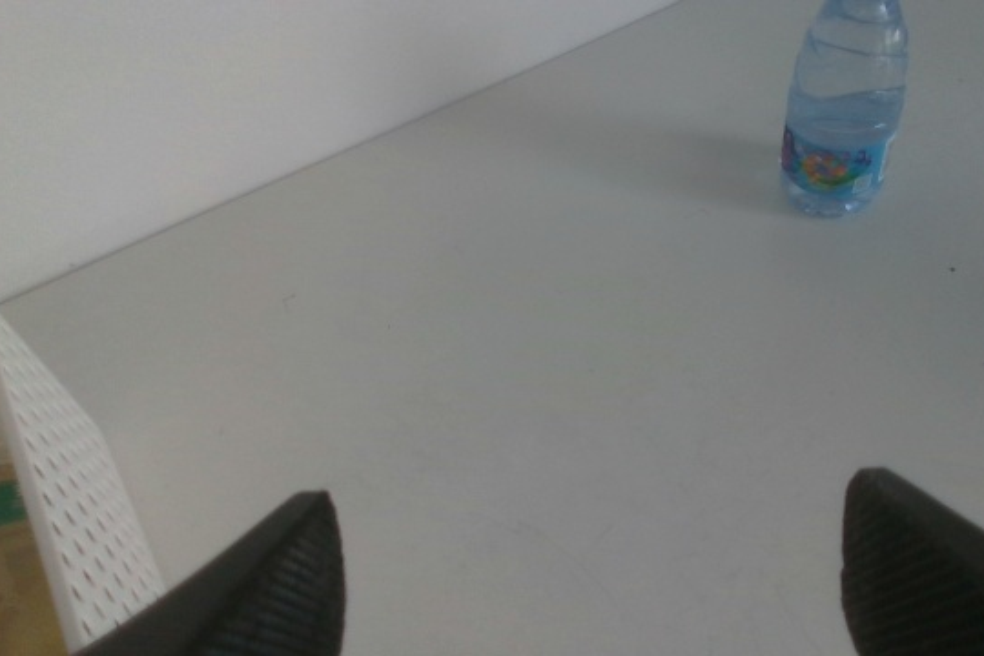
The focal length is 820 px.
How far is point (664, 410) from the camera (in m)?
0.440
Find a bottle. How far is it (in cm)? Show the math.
Location: (848, 92)
Edges: (790, 99), (898, 113)
Size in the image = √((898 − 790)² + (113 − 99)²) = 109 px
Real size ≈ 6.0 cm
Distance from the camera = focal length × real size / size in the image = 820 × 6.0 / 109 = 45.1 cm
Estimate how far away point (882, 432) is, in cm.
41.9
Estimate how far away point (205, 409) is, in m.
0.472
